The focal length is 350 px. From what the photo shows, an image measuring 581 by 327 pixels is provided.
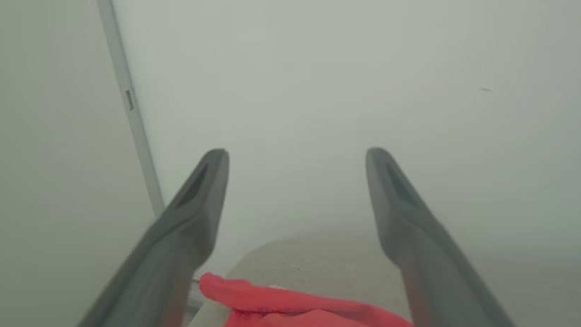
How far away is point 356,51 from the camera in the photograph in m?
0.498

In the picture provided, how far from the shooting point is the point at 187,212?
0.273 ft

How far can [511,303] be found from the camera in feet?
1.076

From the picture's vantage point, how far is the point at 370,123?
1.765ft

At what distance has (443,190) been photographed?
0.537 meters

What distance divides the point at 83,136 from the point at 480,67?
63.0cm

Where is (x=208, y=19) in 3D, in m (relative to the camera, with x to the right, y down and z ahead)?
(-0.136, -0.239, 0.566)

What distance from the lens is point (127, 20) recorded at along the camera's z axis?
0.628 m

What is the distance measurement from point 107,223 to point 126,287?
0.685 meters

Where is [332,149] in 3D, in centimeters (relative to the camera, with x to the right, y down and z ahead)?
(7.0, -2.4, 58.3)

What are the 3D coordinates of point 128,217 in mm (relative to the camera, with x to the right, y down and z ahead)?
(-321, 106, 716)

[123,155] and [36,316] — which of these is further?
[123,155]

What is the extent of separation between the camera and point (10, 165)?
1.638 ft

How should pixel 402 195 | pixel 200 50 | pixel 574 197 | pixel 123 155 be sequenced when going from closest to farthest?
pixel 402 195 → pixel 574 197 → pixel 200 50 → pixel 123 155

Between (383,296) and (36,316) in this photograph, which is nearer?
(383,296)

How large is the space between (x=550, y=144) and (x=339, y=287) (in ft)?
1.140

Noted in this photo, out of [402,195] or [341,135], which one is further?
[341,135]

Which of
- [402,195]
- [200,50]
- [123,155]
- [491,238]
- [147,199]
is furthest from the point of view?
[147,199]

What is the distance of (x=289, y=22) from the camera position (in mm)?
518

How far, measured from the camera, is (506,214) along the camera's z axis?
0.514 m

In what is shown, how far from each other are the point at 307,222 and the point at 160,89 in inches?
14.92

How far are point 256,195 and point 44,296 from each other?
374 mm

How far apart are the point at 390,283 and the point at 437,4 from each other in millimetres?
353
